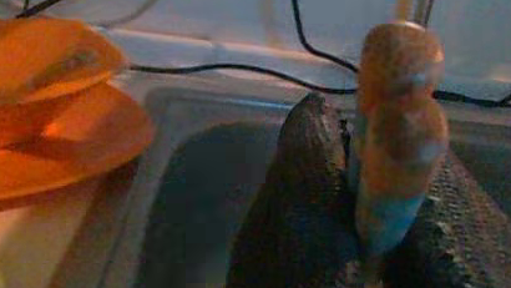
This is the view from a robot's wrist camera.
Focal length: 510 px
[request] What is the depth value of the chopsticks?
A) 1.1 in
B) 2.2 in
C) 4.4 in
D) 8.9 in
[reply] B
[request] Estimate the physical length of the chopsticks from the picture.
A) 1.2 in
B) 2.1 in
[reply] A
